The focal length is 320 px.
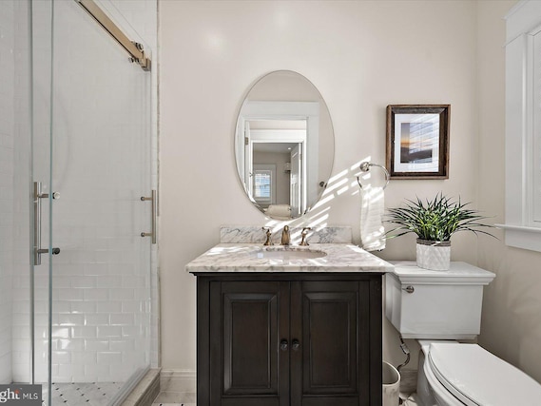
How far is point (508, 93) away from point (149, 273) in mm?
2213

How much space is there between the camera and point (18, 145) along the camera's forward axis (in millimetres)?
1139

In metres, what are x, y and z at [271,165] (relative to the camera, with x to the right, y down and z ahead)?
(0.01, -0.22, 1.93)

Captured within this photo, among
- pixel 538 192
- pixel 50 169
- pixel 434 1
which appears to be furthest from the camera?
pixel 434 1

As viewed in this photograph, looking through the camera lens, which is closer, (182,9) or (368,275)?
(368,275)

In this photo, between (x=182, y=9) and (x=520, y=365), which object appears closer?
(x=520, y=365)

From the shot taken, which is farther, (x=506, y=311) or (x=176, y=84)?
(x=176, y=84)

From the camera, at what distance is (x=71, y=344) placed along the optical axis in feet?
4.23

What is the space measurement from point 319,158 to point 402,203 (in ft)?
1.89

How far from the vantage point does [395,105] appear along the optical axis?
191 centimetres

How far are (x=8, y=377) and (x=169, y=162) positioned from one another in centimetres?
122

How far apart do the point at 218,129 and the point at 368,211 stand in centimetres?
102

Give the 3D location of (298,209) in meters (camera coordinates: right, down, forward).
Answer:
(0.17, 0.04, 1.95)

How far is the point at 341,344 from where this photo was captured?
1.36m

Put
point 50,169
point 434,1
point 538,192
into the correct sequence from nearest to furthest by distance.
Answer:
1. point 50,169
2. point 538,192
3. point 434,1

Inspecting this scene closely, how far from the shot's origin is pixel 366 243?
178cm

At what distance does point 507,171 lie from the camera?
1.63 meters

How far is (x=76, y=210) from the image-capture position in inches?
52.4

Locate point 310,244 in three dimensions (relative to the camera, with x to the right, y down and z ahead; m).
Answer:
(0.24, 0.25, 1.89)

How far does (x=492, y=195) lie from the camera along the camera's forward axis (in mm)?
1765

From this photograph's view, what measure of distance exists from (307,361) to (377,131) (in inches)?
53.1

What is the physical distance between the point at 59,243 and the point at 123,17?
138 centimetres

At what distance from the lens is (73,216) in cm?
131
